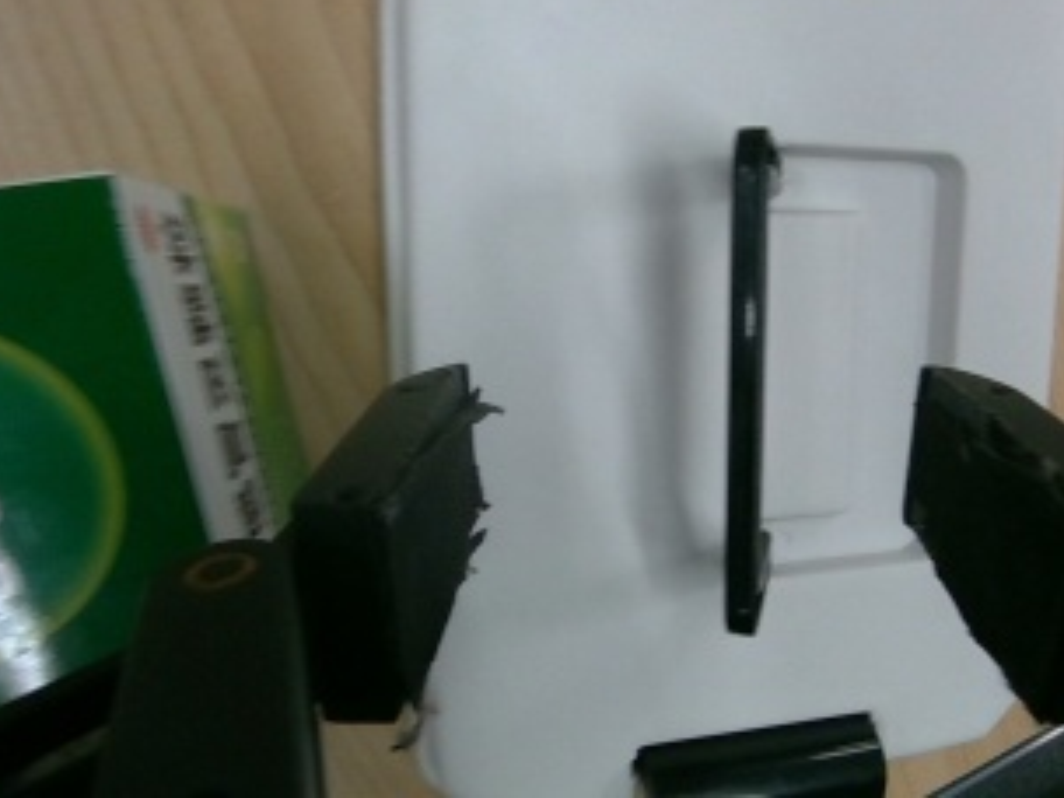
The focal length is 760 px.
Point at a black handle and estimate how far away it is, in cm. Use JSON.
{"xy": [754, 166], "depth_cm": 14.6}
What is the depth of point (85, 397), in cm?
11.4
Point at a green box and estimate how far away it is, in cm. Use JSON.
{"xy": [96, 439], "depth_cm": 11.5}
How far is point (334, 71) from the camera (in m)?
0.184
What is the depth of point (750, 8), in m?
0.178
